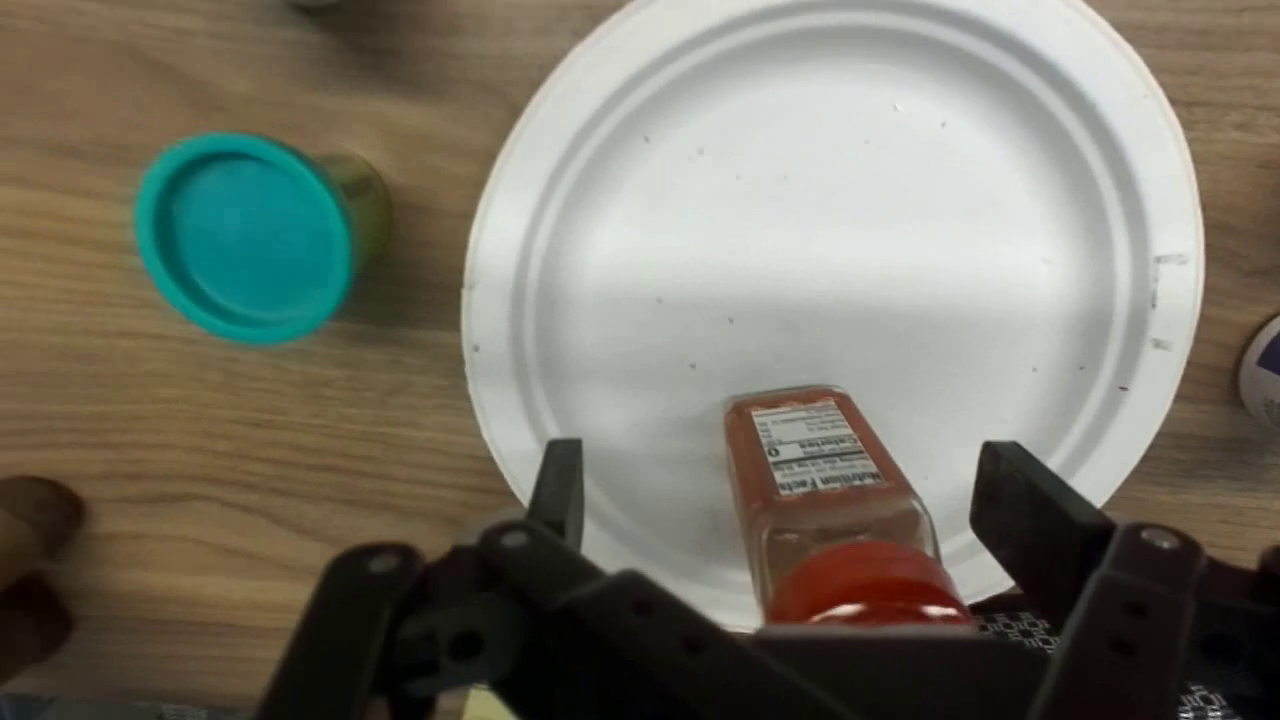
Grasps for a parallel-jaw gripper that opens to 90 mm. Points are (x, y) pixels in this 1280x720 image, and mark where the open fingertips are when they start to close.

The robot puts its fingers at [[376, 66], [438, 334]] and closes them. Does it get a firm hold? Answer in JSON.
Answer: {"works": false, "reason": "slips"}

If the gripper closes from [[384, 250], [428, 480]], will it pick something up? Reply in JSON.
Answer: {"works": false, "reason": "finger_hits_object"}

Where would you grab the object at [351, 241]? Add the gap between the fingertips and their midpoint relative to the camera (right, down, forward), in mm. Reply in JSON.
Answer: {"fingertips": [[228, 88], [361, 340]], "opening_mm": 74, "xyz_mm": [-95, -39, 203]}

